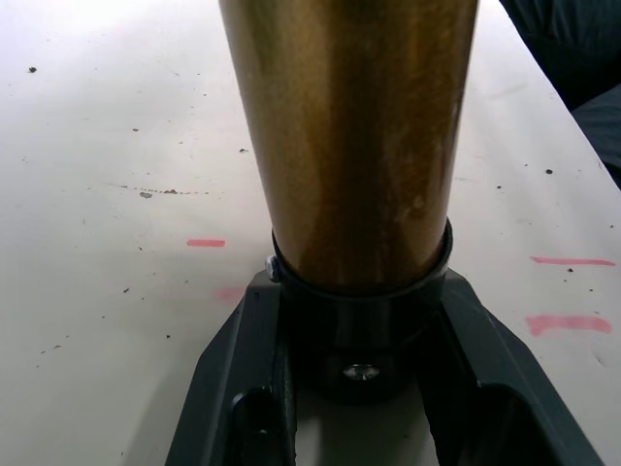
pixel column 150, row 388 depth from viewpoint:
84 mm
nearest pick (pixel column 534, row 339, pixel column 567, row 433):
pixel column 567, row 433
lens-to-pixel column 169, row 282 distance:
102 mm
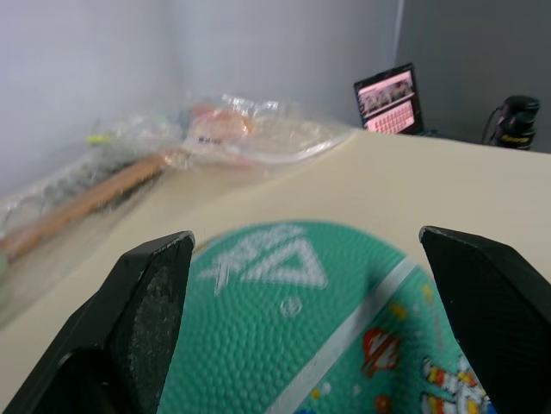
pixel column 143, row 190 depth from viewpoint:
449 mm
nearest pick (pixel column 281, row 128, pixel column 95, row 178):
pixel column 95, row 178
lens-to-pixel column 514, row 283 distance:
64 mm
